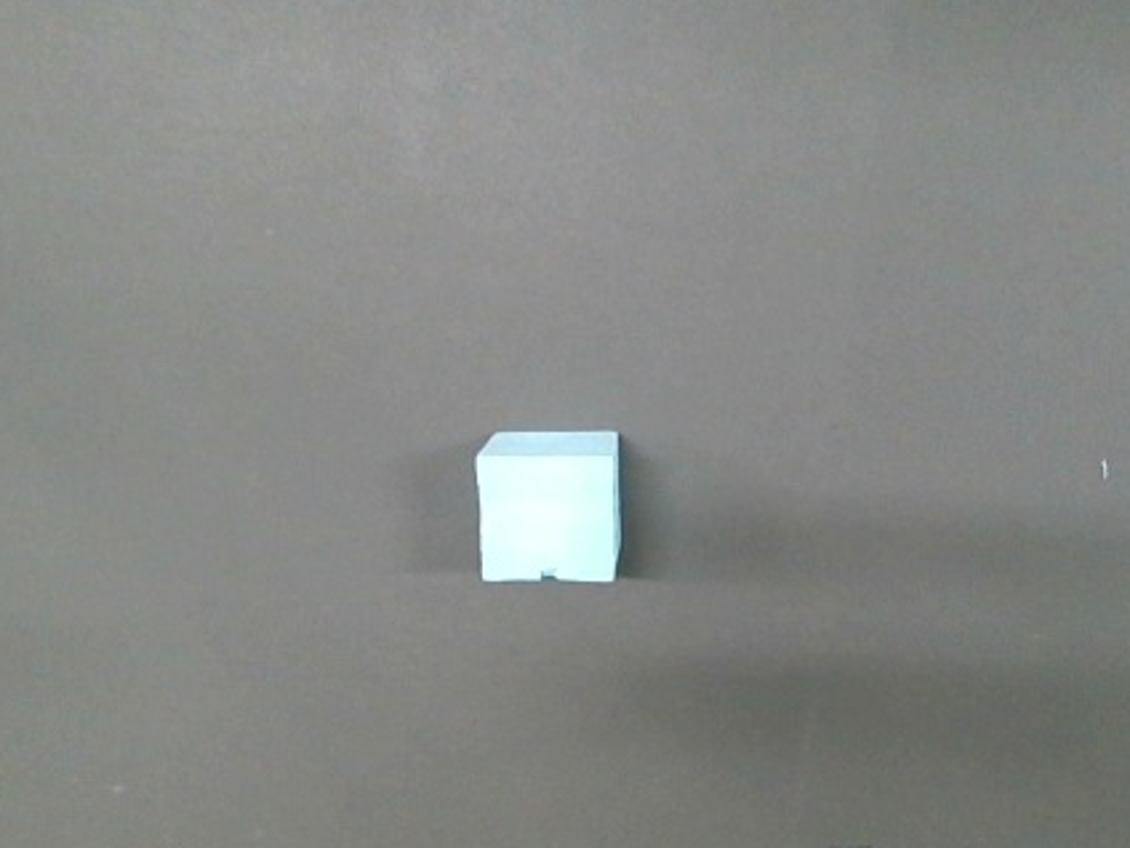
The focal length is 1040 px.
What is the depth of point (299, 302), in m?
0.504
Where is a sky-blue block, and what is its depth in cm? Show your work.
Pixel: (547, 484)
Opposite edges: (481, 506), (616, 506)
Size in the image = 616 - 481 = 135 px
Real size ~ 6.1 cm
Depth = focal length * real size / size in the image = 1040 * 6.1 / 135 = 47.0 cm
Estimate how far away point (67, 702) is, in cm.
56.6
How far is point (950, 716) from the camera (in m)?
0.540
